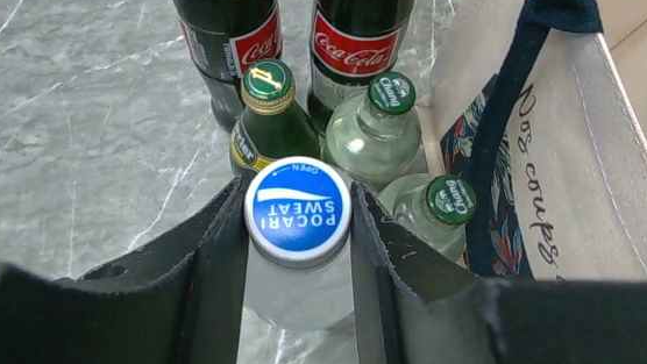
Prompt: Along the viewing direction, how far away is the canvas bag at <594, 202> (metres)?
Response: 0.174 m

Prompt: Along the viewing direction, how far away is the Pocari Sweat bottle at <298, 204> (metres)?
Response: 0.124 m

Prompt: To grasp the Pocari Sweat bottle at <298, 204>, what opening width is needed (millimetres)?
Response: 26 mm

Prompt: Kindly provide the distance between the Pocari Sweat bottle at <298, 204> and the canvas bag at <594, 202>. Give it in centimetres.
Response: 12.2 cm

